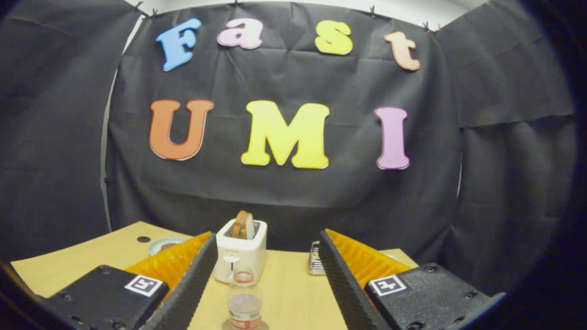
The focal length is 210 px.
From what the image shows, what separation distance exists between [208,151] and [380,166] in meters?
0.719

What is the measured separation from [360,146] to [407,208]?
15.00 inches

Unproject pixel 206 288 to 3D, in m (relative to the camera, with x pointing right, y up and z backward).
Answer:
(-0.207, -0.373, -0.423)

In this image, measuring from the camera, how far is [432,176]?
814 mm

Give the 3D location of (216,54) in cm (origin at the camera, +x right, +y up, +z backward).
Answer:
(-37.6, 63.9, -87.8)

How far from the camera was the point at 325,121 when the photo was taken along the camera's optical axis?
0.850 meters

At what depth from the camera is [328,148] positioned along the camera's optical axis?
32.92 inches

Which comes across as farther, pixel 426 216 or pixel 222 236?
pixel 426 216

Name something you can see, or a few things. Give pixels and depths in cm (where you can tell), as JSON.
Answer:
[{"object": "small pale dish", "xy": [163, 245]}, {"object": "white toaster", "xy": [240, 258], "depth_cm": 44.7}, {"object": "light wooden table", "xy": [299, 314]}]

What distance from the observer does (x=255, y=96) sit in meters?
0.862

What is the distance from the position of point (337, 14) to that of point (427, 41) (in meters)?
0.559

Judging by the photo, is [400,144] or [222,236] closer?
[222,236]

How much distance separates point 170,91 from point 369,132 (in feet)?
3.186

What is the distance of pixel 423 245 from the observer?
80.5 cm

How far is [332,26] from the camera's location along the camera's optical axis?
88.7 cm

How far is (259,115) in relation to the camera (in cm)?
85.1

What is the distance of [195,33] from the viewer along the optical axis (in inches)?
35.29
